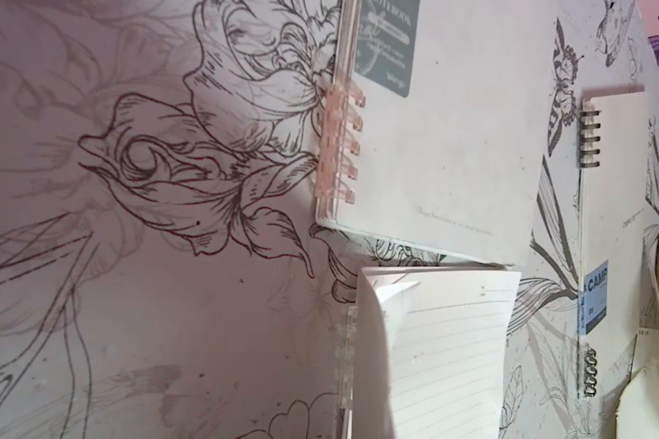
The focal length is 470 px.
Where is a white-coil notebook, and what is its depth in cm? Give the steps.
Position in the image: (613, 116)
Edges: (609, 368), (614, 94)
Span in the image = √((614 − 609)² + (368 − 94)²) = 274 px
Physical span ≈ 25.9 cm
Depth = focal length × physical span / span in the image = 470 × 25.9 / 274 = 44.4 cm
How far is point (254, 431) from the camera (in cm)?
18.1
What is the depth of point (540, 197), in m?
0.338
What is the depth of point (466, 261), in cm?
26.6
